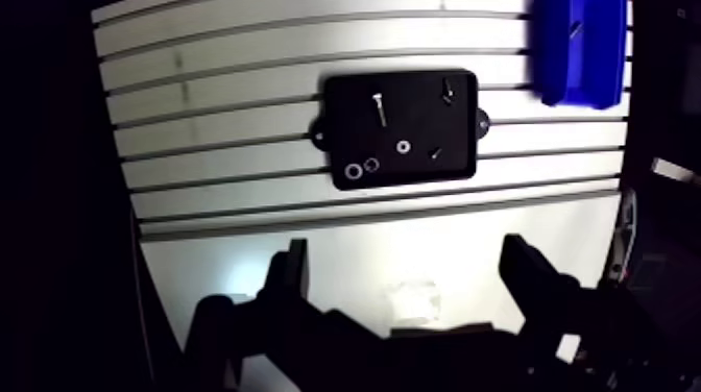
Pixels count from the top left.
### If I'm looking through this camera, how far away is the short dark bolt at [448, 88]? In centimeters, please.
Its depth is about 49.2 cm.

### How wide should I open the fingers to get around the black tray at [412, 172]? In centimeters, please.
The black tray at [412, 172]: about 15.1 cm.

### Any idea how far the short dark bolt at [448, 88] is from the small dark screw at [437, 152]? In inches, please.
approx 3.5 in

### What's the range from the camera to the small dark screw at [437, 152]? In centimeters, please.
About 52.7 cm from the camera.

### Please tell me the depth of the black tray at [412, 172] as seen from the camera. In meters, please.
Looks like 0.540 m.

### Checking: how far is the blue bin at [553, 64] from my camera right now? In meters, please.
Close to 0.449 m.

